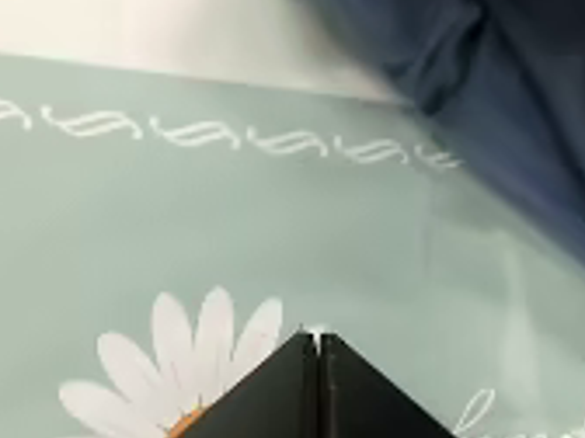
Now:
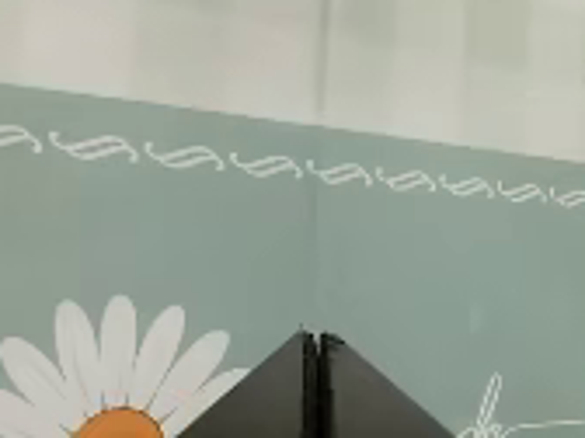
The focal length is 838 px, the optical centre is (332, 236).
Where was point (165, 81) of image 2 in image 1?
[267, 60]
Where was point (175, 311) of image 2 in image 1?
[274, 304]
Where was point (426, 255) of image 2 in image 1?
[537, 246]
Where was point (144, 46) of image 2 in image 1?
[246, 23]
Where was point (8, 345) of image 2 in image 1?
[105, 340]
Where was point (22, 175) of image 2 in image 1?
[119, 161]
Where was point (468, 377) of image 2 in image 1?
[577, 376]
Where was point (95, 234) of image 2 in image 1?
[193, 223]
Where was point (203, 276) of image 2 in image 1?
[303, 267]
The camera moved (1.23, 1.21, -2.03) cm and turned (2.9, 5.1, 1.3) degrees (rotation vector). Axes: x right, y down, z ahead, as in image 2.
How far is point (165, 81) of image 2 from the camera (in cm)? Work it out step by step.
In image 1: (267, 60)
Lens distortion: small
With the camera's turn undone = (267, 60) rotated by (-2.9, -5.1, -1.3) degrees = (189, 105)
Disparity in x = 189 - 165 = 24 px
Pixels from centre = 189 - 332 = -143 px
Depth = (focal length * move right - pixels from centre * move ahead) / disparity = (838 * 1.23 - (-143) * (-2.03)) / 24 = (1030.74 - 290.29) / 24 = 740.45 / 24 = 30.9 cm
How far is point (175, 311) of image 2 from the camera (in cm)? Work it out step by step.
In image 1: (274, 304)
Lens distortion: small
With the camera's turn undone = (274, 304) rotated by (-2.9, -5.1, -1.3) degrees = (200, 350)
Disparity in y = 350 - 311 = 39 px
Pixels from centre = 350 - 236 = 114 px
Depth = (focal length * move down - pixels from centre * move ahead) / disparity = (838 * 1.21 - 114 * (-2.03)) / 39 = (1013.98 - (-231.42)) / 39 = 1245.4 / 39 = 31.9 cm
